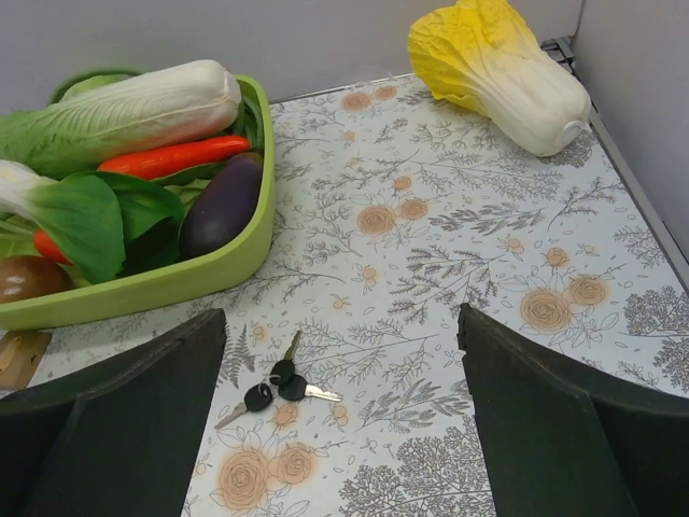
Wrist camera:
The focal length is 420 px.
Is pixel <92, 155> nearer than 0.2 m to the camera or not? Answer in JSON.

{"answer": false}

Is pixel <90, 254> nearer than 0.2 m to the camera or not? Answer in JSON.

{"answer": false}

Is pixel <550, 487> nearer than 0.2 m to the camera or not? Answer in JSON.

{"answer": true}

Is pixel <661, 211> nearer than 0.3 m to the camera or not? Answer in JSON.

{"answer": false}

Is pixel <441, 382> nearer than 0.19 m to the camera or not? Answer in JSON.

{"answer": false}

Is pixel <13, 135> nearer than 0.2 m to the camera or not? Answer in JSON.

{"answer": false}

